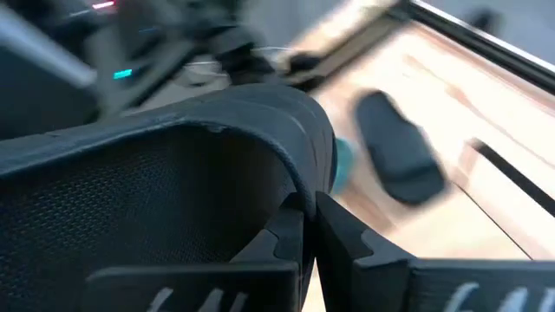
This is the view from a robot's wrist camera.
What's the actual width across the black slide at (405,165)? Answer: Approximately 8.6 cm
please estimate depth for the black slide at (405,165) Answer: Approximately 43.5 cm
